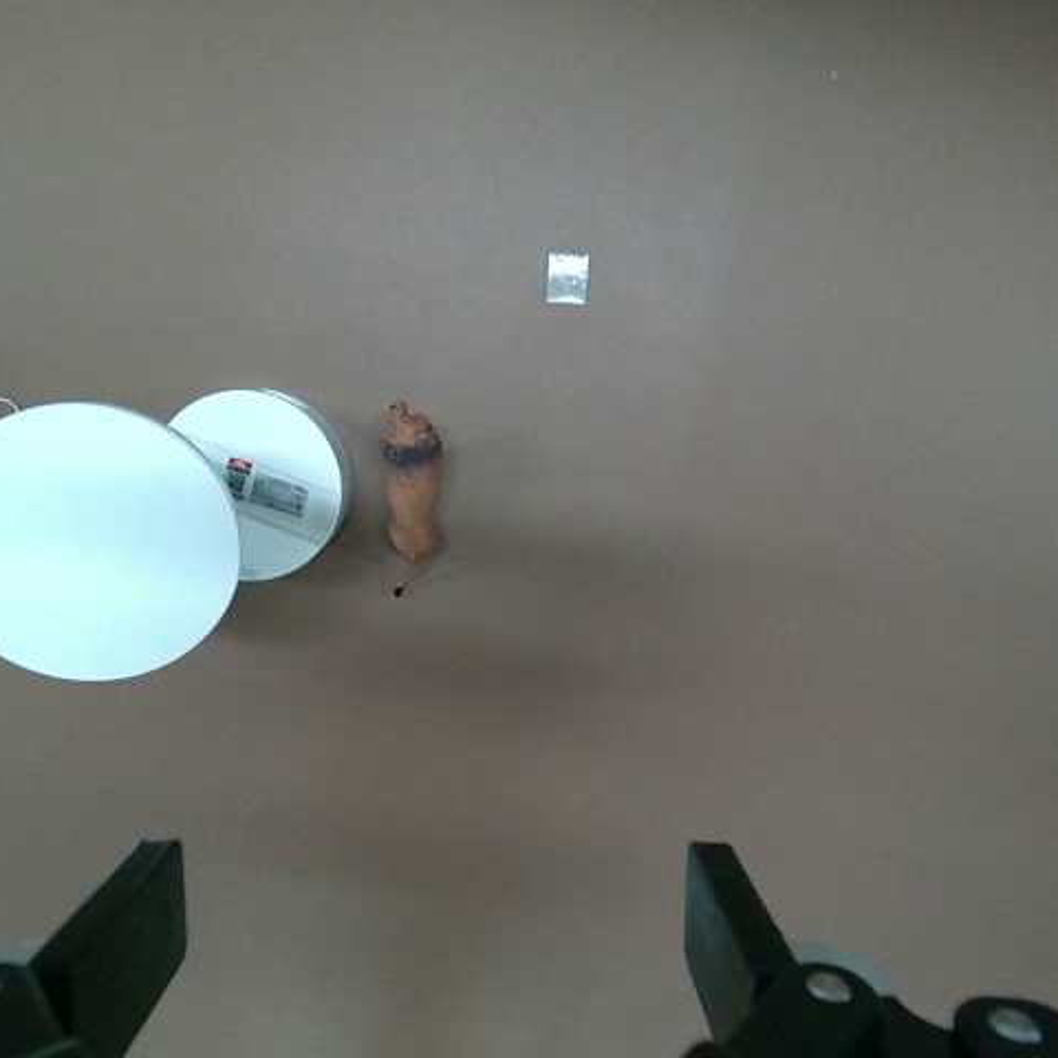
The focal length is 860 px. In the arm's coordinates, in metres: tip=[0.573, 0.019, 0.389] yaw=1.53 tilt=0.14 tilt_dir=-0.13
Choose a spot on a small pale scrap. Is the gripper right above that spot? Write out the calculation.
Small pale scrap: at (565, 265)
Spot straight below the gripper: (483, 497)
Offset right in the image: about 0.053 m
Offset up in the image: about 0.143 m
Image right, in the arm's axes = (cos(yaw), sin(yaw)) = (cos(1.53), sin(1.53)) = (0.041, 0.999)
Image up, in the arm's axes = (-sin(yaw), cos(yaw)) = (-0.999, 0.041)
Move = offset right * image right + offset up * image up = 0.053 * (0.041, 0.999) + 0.143 * (-0.999, 0.041) = (-0.141, 0.059) m
Goal = tip + move = (0.573, 0.019) + (-0.141, 0.059) = (0.432, 0.078) m
Distance to move = sqrt((-0.141)^2 + 0.059^2) = 0.153 m
Lined up (within 0.02 m)? 0.153 >= 0.02, so no
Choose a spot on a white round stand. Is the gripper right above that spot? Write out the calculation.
White round stand: at (80, 527)
Spot straight below the gripper: (483, 497)
Offset right in the image: about -0.154 m
Offset up in the image: about 0.029 m, ignoring height (the point only appears below the landing spot because of the viewpoint)
Image right, in the arm's axes = (cos(yaw), sin(yaw)) = (cos(1.53), sin(1.53)) = (0.041, 0.999)
Image up, in the arm's axes = (-sin(yaw), cos(yaw)) = (-0.999, 0.041)
Move = offset right * image right + offset up * image up = -0.154 * (0.041, 0.999) + 0.029 * (-0.999, 0.041) = (-0.035, -0.153) m
Goal = tip + move = (0.573, 0.019) + (-0.035, -0.153) = (0.538, -0.134) m
Distance to move = sqrt((-0.035)^2 + (-0.153)^2) = 0.157 m
Lined up (within 0.02 m)? 0.157 >= 0.02, so no
